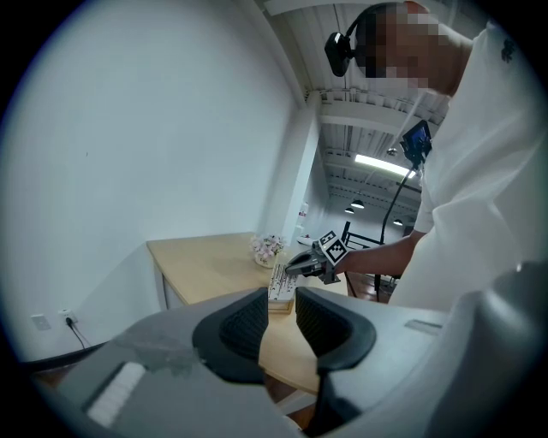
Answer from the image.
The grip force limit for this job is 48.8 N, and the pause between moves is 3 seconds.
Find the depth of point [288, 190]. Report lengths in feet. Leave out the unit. 5.0
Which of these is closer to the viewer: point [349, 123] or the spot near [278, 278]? spot near [278, 278]
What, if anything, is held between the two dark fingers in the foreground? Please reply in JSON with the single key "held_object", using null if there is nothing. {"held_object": null}
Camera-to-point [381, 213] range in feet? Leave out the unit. 12.1
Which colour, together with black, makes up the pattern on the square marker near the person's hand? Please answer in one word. White
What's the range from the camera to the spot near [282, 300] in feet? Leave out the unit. 1.3
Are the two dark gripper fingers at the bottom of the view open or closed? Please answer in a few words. The gripper is open.
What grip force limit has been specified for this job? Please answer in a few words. 48.8 N
